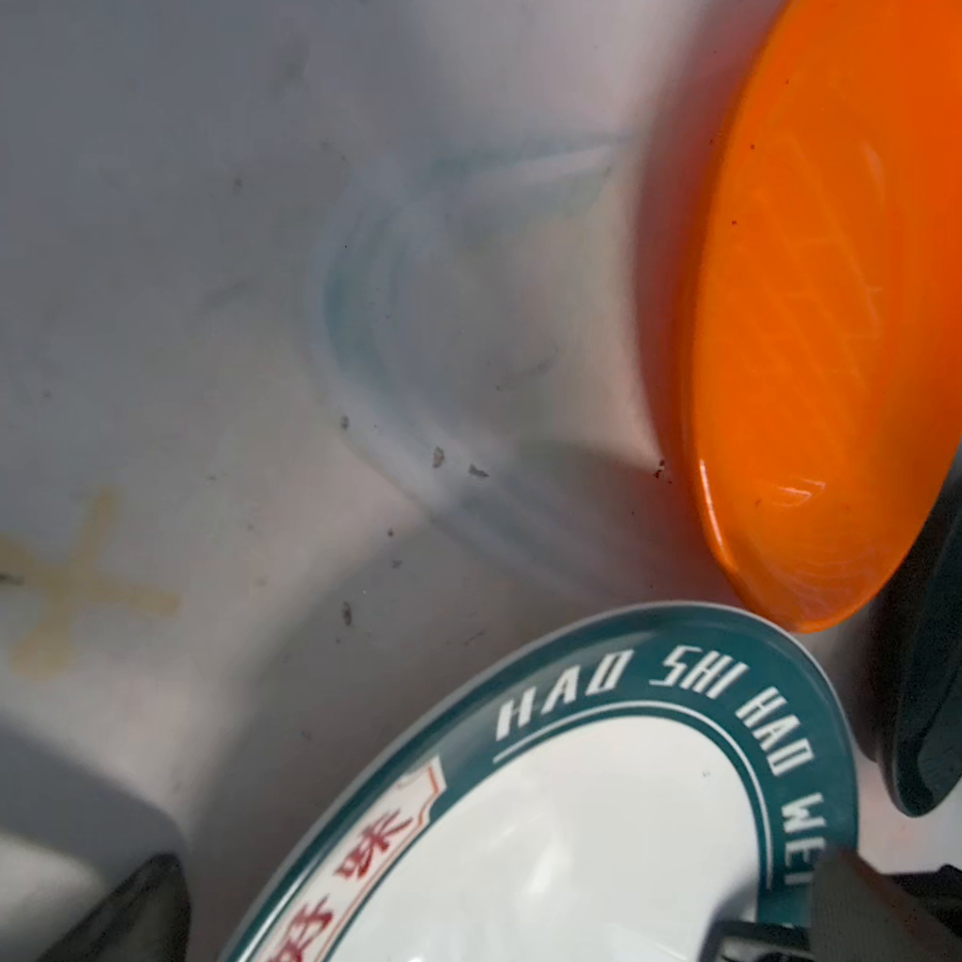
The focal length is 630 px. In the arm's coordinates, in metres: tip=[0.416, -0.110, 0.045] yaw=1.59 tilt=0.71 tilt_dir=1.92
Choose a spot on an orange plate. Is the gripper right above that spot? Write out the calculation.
Orange plate: pixel (837, 303)
Where the gripper would land: (446, 808)
Gap right in the picture ≈ 0.137 m
Gap up in the picture ≈ 0.077 m
Picture right, in the arm's axes = (cos(yaw), sin(yaw)) = (cos(1.59), sin(1.59)) = (-0.019, 1.000)
Picture up, in the arm's axes = (-sin(yaw), cos(yaw)) = (-1.000, -0.019)
Move = gap right × picture right + gap up × picture up = 0.137 × (-0.019, 1.000) + 0.077 × (-1.000, -0.019) = (-0.080, 0.136) m
Goal = tip + move = (0.416, -0.110) + (-0.080, 0.136) = (0.336, 0.026) m
Distance to move = √((-0.080)² + 0.136²) = 0.158 m
Lined up (within 0.02 m)? 0.158 ≥ 0.02, so no
